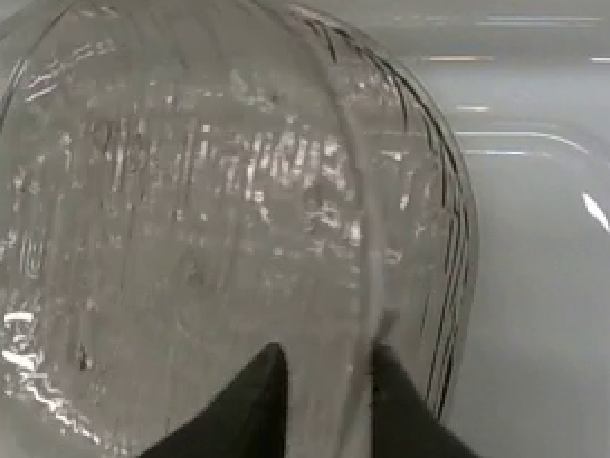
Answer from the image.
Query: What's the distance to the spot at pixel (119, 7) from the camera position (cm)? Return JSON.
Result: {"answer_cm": 22.4}
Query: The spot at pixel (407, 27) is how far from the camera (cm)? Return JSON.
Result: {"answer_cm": 21.3}
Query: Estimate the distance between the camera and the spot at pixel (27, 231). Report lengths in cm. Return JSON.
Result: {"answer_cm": 23.8}
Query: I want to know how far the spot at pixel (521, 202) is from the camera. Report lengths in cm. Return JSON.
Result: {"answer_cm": 21.3}
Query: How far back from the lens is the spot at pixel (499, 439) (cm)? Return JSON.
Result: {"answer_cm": 22.1}
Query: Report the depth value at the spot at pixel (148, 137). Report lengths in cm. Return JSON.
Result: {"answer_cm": 22.6}
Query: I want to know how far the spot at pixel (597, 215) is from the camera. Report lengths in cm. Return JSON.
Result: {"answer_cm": 20.9}
